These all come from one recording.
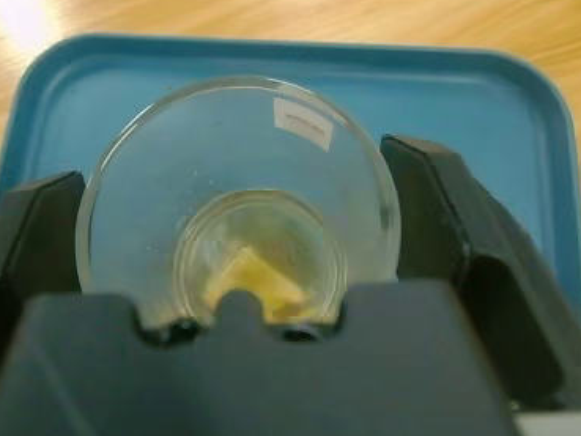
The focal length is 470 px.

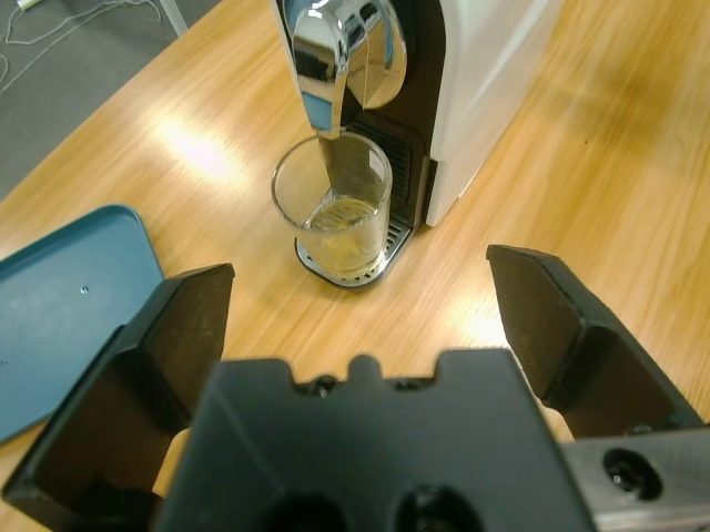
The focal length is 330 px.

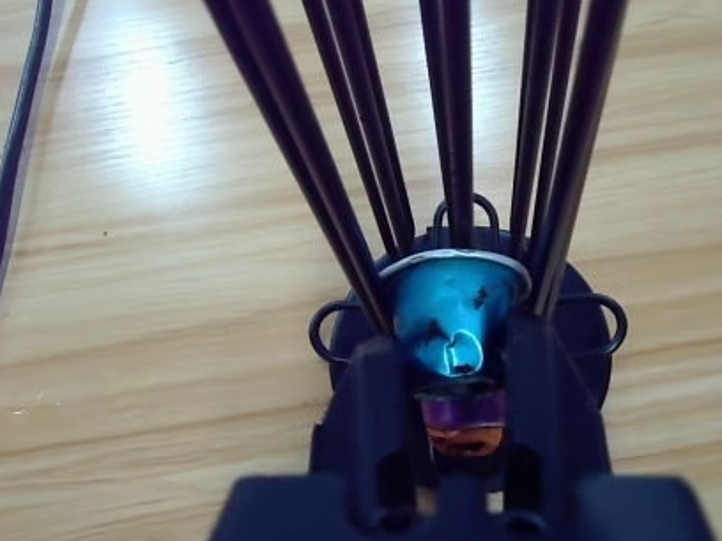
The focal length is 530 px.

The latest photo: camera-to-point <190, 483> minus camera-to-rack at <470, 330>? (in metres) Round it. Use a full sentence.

Seen from the camera, point <190, 483> lies further off than the rack at <470, 330> by about 0.10 m.

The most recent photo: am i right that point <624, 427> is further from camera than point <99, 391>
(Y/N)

N

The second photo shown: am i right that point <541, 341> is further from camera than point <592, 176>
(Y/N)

N

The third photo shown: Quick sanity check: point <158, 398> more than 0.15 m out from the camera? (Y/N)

Y

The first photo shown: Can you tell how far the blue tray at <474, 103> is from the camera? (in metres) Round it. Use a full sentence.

Looking through the camera, the blue tray at <474, 103> is about 0.22 m away.

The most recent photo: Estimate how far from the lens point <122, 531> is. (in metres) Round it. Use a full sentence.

Judging by eye, point <122, 531> is 0.20 m from the camera.

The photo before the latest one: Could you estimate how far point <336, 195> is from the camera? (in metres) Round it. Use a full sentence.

Point <336, 195> is at a depth of 0.27 m.

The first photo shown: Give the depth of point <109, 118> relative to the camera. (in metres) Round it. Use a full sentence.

The distance from the camera to point <109, 118> is 0.21 m.

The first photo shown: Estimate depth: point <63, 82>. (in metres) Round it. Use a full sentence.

Looking through the camera, point <63, 82> is about 0.21 m away.

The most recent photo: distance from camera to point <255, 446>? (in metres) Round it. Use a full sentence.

The camera depth at point <255, 446> is 0.20 m.

